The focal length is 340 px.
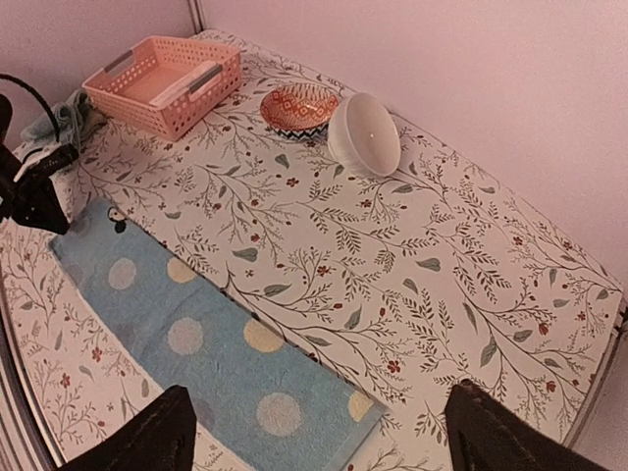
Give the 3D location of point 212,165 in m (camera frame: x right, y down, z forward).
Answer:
(-0.158, -0.104, 0.489)

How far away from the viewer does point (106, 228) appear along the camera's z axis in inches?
17.12

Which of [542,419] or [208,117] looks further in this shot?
[208,117]

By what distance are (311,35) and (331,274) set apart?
46.1 cm

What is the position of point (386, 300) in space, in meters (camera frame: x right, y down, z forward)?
(0.080, 0.077, 0.370)

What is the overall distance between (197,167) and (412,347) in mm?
395

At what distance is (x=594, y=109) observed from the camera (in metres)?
0.279

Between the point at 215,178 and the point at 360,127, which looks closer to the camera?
the point at 360,127

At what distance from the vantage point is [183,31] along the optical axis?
2.598 feet

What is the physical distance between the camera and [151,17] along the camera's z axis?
689 mm

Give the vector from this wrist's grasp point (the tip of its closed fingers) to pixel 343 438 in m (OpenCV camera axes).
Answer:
(0.027, 0.153, 0.198)

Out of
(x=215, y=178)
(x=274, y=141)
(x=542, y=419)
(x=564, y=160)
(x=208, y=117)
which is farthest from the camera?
(x=208, y=117)

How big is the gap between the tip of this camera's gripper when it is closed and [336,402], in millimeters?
250

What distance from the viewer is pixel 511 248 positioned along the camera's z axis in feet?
1.307

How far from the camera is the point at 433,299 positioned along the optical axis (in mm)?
368

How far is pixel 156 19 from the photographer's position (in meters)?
0.704

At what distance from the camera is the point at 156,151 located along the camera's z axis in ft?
1.691

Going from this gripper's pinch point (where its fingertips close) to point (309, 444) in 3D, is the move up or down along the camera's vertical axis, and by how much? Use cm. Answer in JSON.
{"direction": "down", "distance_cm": 15.9}

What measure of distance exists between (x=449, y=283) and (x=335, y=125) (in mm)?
242

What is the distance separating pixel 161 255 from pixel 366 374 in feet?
0.961

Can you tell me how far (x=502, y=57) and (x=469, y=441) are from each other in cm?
42.8

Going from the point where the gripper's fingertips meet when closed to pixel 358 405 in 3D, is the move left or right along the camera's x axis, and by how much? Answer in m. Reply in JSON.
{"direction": "right", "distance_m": 0.042}

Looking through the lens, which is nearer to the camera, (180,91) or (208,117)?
(180,91)

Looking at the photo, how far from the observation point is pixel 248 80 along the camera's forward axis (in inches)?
24.15

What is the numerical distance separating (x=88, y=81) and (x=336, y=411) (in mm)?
733

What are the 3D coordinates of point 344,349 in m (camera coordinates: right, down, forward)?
(0.031, 0.124, 0.342)

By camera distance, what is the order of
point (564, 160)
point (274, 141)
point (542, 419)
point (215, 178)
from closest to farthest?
point (542, 419)
point (564, 160)
point (215, 178)
point (274, 141)
